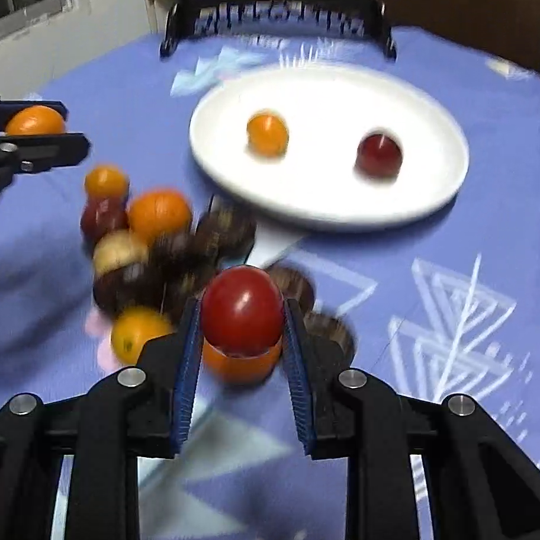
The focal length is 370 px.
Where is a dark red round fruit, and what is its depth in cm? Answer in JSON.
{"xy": [377, 154], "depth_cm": 27.5}
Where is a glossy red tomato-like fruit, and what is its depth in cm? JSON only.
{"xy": [242, 304], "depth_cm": 10.6}
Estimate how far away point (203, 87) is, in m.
0.451
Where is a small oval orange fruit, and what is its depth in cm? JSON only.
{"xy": [38, 119], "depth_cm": 16.2}
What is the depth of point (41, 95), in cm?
48.1
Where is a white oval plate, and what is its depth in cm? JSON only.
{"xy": [328, 103], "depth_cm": 38.6}
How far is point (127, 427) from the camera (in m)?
0.062
